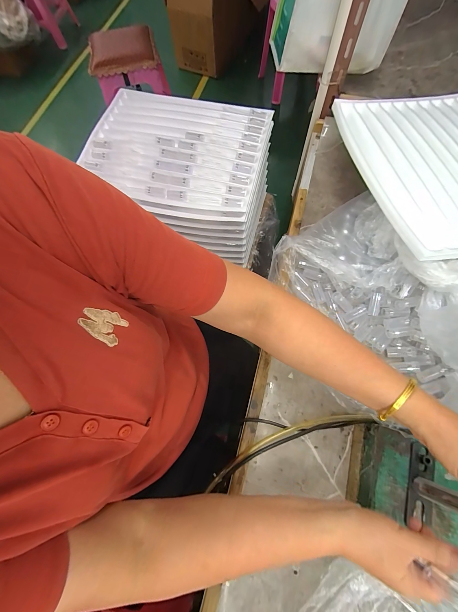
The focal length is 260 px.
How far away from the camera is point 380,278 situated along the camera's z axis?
1.455ft

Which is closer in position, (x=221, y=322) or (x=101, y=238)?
(x=101, y=238)

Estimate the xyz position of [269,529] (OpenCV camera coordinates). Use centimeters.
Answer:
(4.3, 23.7, 27.4)

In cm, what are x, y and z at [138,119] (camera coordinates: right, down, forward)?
(-21.7, -44.8, 61.9)

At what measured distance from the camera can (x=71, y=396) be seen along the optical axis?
21.9 centimetres

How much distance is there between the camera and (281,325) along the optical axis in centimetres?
29.3

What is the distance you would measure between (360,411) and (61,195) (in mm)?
464

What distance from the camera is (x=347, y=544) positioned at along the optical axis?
261mm

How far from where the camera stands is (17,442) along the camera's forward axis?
193 millimetres

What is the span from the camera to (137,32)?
117.0cm

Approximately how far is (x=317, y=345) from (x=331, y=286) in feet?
0.766

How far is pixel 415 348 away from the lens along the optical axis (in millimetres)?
429

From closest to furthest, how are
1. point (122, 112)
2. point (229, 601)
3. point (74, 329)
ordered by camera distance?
point (74, 329) < point (229, 601) < point (122, 112)

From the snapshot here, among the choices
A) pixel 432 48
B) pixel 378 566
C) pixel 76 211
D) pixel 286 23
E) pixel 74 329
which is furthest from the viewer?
pixel 432 48

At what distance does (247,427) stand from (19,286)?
0.345 meters

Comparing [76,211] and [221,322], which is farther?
[221,322]

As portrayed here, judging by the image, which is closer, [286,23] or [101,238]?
[101,238]

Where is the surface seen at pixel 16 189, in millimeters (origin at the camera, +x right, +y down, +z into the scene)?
(-130, -71, 157)

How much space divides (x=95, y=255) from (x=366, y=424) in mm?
450

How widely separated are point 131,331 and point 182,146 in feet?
1.615

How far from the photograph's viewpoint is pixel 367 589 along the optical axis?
331 mm

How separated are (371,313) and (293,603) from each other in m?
0.431

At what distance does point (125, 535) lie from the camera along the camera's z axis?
0.259 metres
